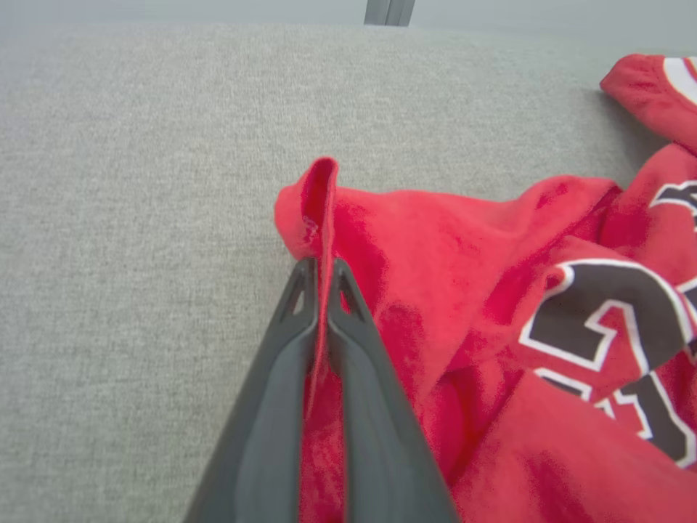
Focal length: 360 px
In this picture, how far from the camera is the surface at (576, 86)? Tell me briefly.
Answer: Maybe 271 mm.
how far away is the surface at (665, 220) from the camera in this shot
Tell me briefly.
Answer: I'd say 147 mm.
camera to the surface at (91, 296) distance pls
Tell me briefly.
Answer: Roughly 129 mm.
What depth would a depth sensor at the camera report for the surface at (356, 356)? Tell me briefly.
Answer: I'd estimate 73 mm.
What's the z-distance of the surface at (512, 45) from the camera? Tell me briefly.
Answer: It's 301 mm away.
